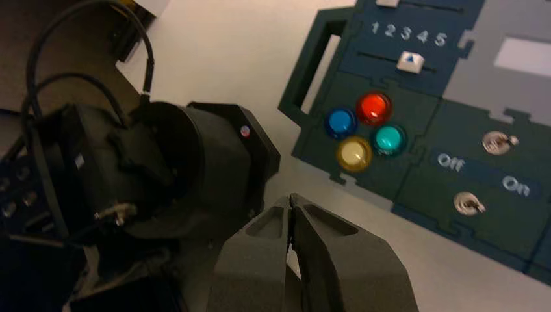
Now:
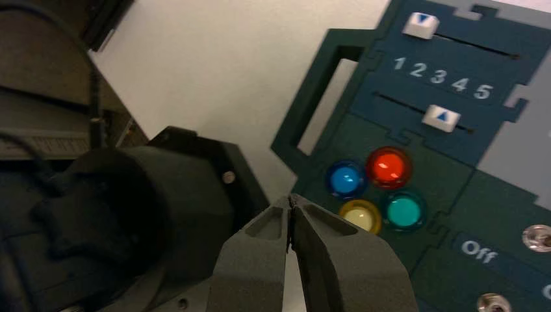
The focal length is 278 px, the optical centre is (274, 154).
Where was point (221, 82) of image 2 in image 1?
[233, 74]
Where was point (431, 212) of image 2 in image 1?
[410, 137]
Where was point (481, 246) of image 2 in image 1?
[451, 156]
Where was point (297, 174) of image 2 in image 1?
[301, 126]
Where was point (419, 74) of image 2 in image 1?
[391, 33]
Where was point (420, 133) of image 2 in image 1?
[396, 78]
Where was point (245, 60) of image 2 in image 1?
[252, 54]
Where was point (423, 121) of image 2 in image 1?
[397, 66]
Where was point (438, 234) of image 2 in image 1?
[417, 153]
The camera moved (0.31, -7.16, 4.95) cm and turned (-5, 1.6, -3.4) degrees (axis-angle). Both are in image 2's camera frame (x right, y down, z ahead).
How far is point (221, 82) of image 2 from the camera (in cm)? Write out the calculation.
In image 1: (233, 74)
Lens distortion: small
Without the rotation = (233, 74) rotated by (5, -1.6, 3.4) degrees = (229, 44)
Disparity in y = 44 - 82 = -38 px
Pixels from centre = 44 - 154 = -110 px
Depth = (focal length * move down - pixels from centre * move ahead) / disparity = (278 * (-7.16) - (-110) * 4.95) / (-38) = (-1990.48 - (-544.5)) / (-38) = -1445.98 / (-38) = 38.1 cm
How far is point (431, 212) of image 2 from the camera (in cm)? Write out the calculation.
In image 1: (410, 137)
Lens distortion: small
Without the rotation = (410, 137) rotated by (5, -1.6, 3.4) degrees = (403, 121)
Disparity in y = 121 - 212 = -91 px
Pixels from centre = 121 - 154 = -33 px
Depth = (focal length * move down - pixels from centre * move ahead) / disparity = (278 * (-7.16) - (-33) * 4.95) / (-91) = (-1990.48 - (-163.35)) / (-91) = -1827.13 / (-91) = 20.1 cm
